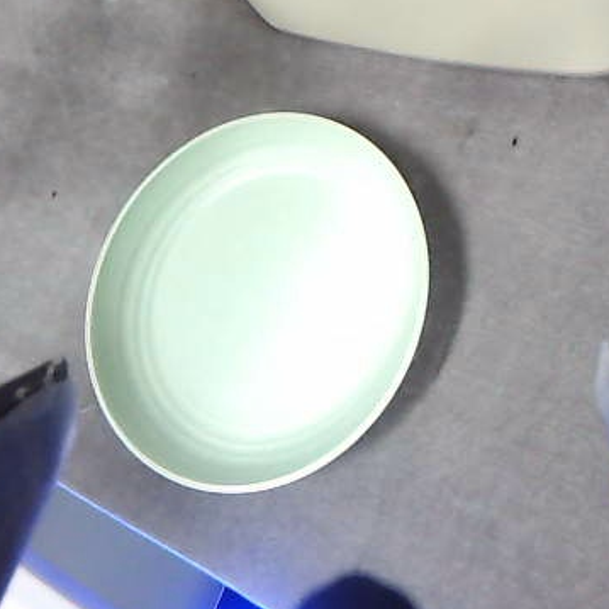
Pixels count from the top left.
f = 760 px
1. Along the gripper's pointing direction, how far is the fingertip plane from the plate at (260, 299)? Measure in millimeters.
255 mm along the approach axis.
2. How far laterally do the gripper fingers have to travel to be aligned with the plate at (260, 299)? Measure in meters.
Around 0.04 m left.
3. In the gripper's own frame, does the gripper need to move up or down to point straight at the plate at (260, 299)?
It's down.
